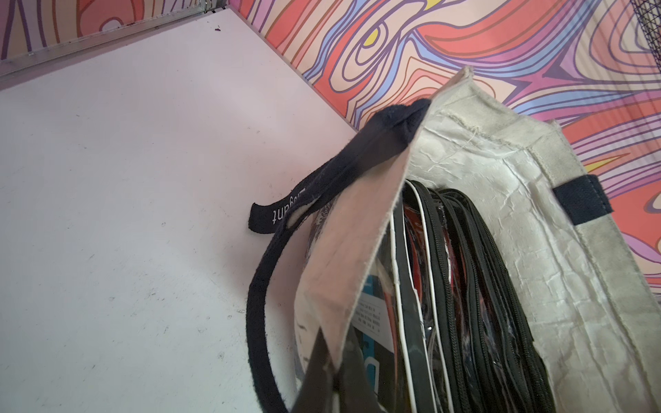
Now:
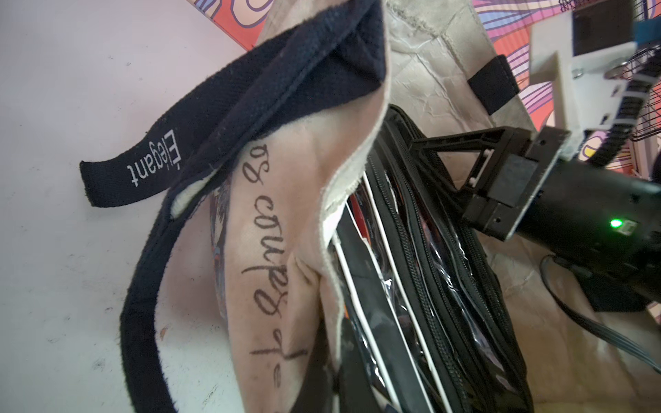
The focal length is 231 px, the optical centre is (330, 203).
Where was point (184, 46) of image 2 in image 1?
[292, 113]
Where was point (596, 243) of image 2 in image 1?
moved
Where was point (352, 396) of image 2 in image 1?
on the gripper
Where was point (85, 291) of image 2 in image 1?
[219, 301]
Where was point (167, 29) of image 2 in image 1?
[283, 100]
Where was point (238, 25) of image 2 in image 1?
[331, 91]
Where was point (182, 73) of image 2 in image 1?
[290, 135]
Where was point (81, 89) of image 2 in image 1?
[230, 153]
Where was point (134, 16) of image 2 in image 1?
[264, 94]
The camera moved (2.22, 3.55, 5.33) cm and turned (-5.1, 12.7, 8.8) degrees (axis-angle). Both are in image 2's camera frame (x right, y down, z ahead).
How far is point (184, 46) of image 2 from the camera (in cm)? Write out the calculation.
Same point in image 1: (292, 113)
Lens distortion: small, but non-square pixels can throw off triangulation
Depth: about 31.6 cm
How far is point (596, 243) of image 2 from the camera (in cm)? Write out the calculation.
Same point in image 1: it moved, so can't triangulate
Depth: about 13.2 cm
